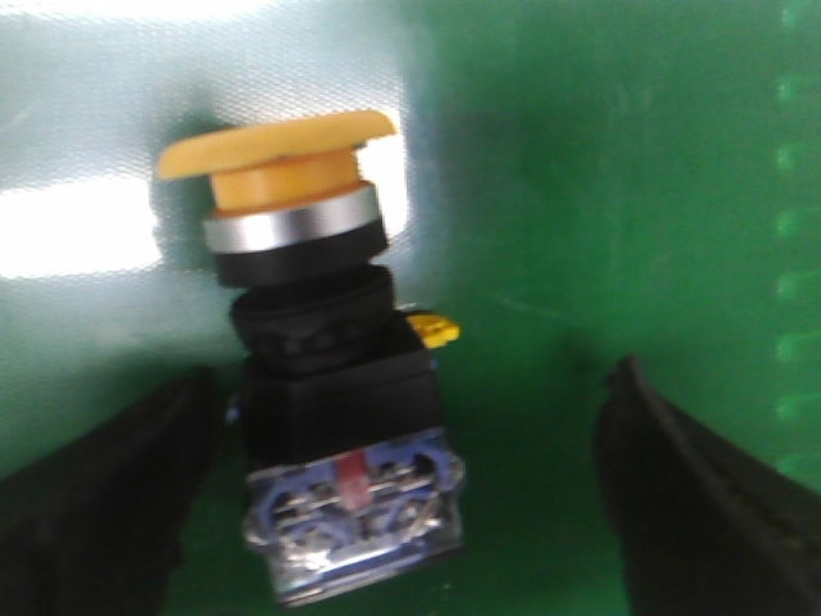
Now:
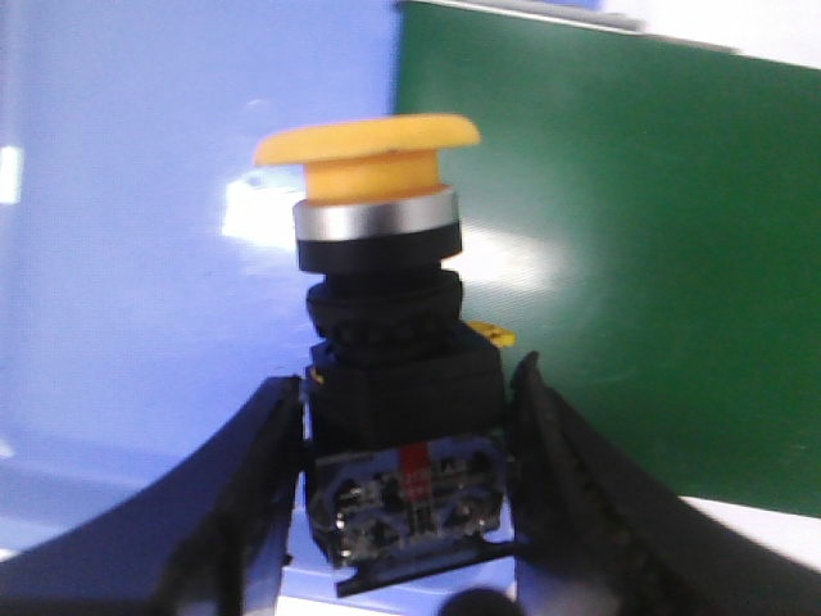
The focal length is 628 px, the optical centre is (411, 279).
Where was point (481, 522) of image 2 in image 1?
moved
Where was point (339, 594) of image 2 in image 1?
moved
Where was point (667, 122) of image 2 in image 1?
out of view
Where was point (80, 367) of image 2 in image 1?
out of view
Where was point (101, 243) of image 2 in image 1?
out of view
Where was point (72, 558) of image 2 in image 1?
on the gripper
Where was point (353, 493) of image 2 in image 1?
moved
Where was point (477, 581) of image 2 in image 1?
out of view
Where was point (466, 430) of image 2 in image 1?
moved
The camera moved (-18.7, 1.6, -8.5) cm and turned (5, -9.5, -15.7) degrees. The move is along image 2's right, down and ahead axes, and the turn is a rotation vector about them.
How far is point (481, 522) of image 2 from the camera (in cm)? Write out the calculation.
In image 1: it moved, so can't triangulate
Estimated depth ≈ 11.8 cm
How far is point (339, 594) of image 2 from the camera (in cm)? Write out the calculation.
In image 1: it moved, so can't triangulate
Estimated depth ≈ 11.7 cm
